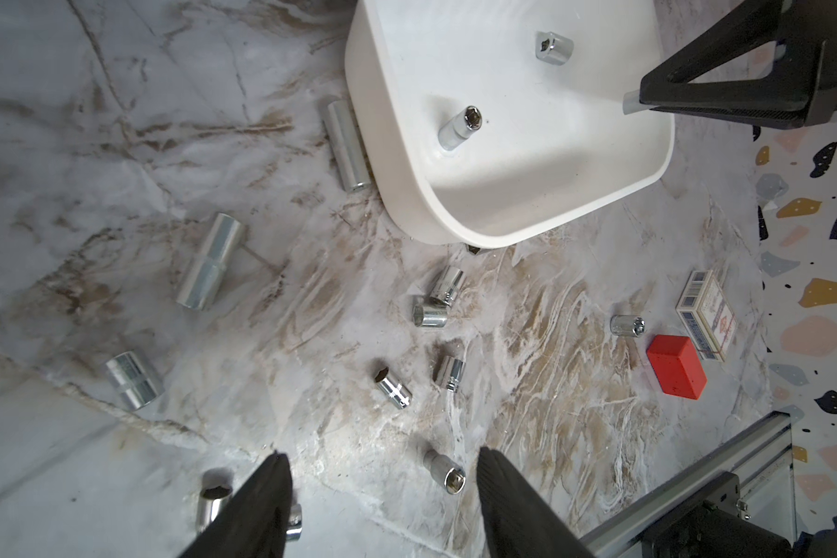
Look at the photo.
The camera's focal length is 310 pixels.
**Question:** Considering only the image's vertical axis, to reach the box at (705, 310), which way does the small chrome socket at (457, 130) need to move?
**Answer:** Down

**Question:** As the camera sees it, how much left or right, up or down, and forward or back does the short socket at (388, 382) need to travel to get to the small chrome socket at (457, 130)? [centimetres] A rough figure will do.
**Answer:** 5 centimetres right, 15 centimetres up and 1 centimetre forward

**Question:** Which sideways direction, as seen in the image, moves the gripper toward the box at (705, 310)?
**Answer:** Right

**Question:** Okay, so there's the short socket at (388, 382). Is the box at (705, 310) closer to the camera than that, or farther?
**Answer:** Farther

